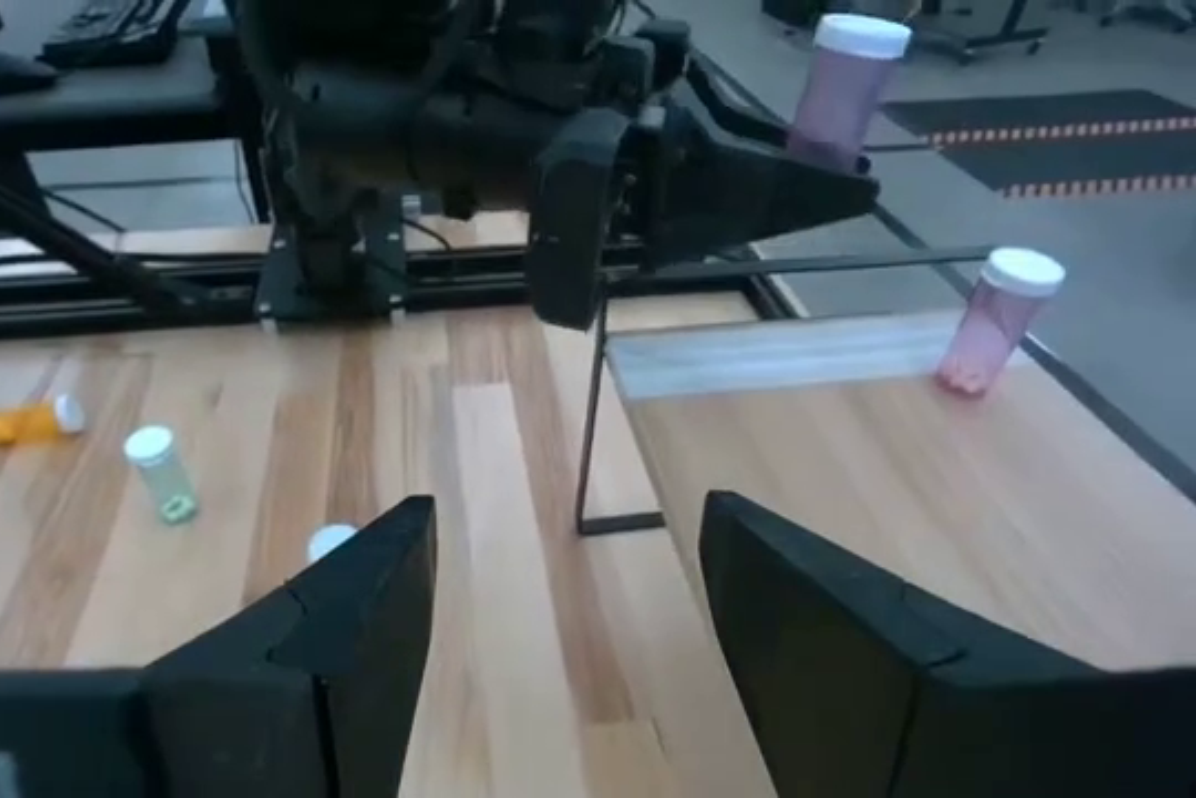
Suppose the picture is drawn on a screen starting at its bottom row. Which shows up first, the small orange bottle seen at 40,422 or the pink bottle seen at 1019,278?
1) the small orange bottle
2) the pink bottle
1)

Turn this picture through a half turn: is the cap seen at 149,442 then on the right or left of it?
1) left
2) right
2)

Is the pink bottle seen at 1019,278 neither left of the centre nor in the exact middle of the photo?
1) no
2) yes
2)

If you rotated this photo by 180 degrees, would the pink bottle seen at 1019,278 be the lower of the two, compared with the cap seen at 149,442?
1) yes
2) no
1)

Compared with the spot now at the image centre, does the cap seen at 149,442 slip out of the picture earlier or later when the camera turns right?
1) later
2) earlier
2)

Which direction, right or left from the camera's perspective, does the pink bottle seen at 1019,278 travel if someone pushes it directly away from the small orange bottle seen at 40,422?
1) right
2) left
1)

